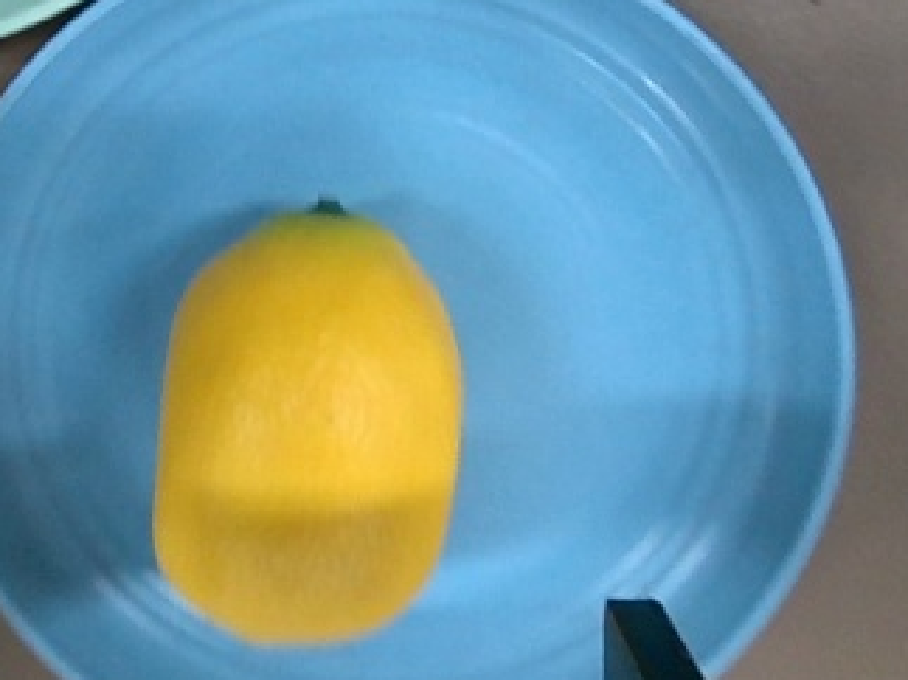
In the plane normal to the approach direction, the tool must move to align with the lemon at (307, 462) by 0.3 centimeters right and 1.5 centimeters up.
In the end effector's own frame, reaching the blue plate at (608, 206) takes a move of 6.5 centimeters right, 5.6 centimeters up and 7.4 centimeters forward.
